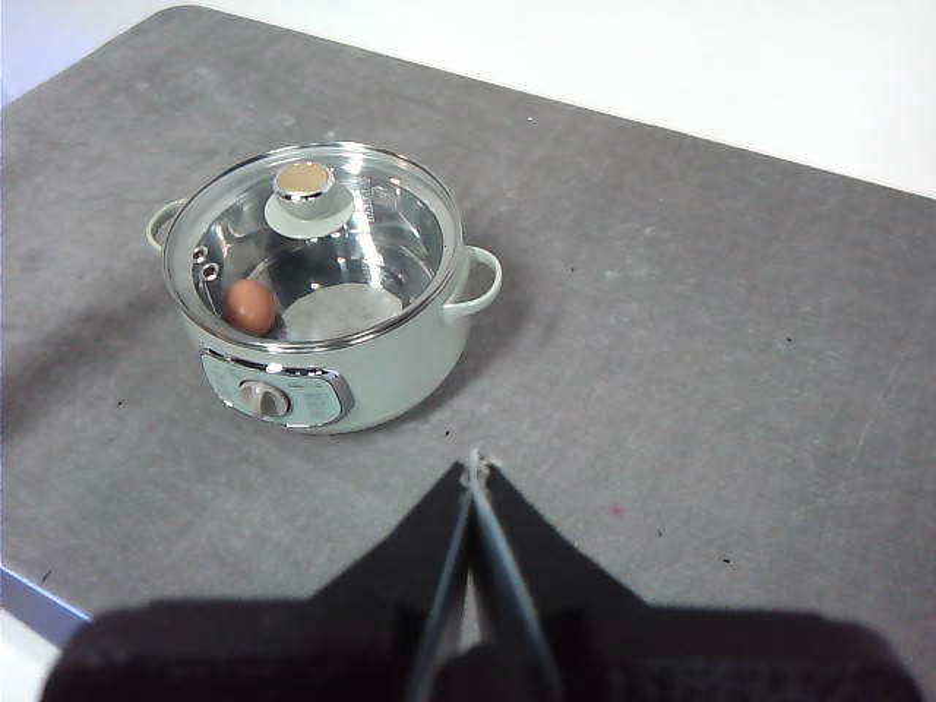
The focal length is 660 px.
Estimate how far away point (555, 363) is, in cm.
62.2
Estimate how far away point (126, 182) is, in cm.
76.5
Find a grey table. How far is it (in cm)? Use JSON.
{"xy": [701, 322], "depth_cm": 64.9}
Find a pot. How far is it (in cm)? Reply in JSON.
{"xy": [329, 373], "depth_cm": 48.4}
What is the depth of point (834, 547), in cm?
51.7
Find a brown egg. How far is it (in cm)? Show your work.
Position in the image: (249, 304)
Endpoints: (227, 305), (277, 310)
Size in pixels = √((277 - 227)² + (310 - 305)²) = 50 px
Physical size ≈ 4.5 cm
Distance from the camera = focal length · physical size / size in pixels = 660 · 4.5 / 50 = 59.4 cm
